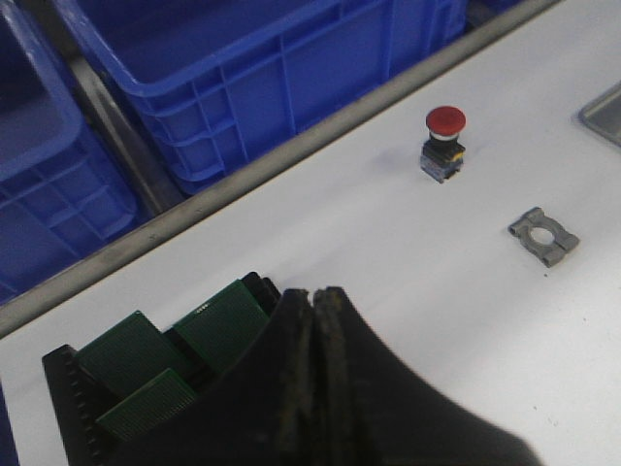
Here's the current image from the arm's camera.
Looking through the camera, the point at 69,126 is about 0.380 metres away.
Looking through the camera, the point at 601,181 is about 0.495 metres away.
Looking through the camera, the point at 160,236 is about 0.523 metres away.
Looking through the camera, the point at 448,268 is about 0.459 metres away.
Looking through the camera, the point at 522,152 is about 0.532 metres away.
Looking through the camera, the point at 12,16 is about 0.447 metres away.
